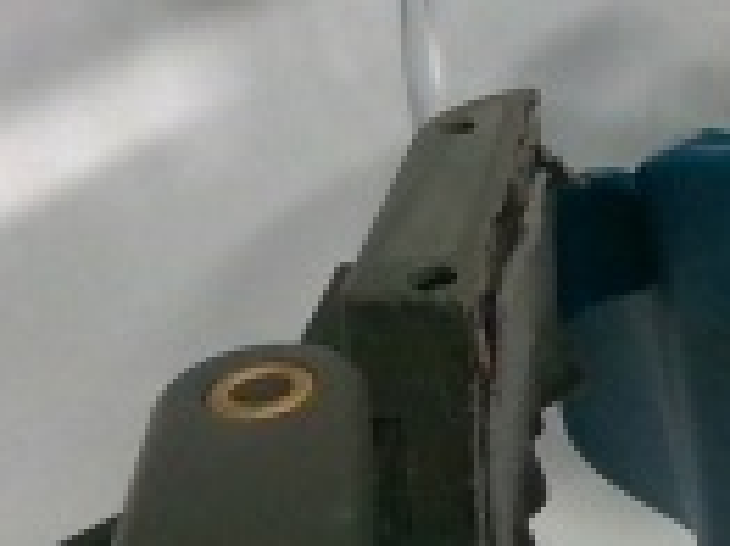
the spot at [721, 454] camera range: 10.4 cm
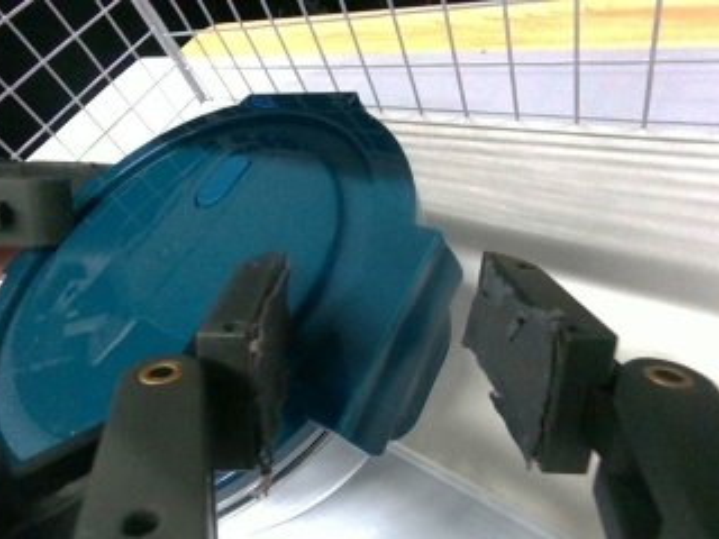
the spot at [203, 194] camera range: 16.5 cm
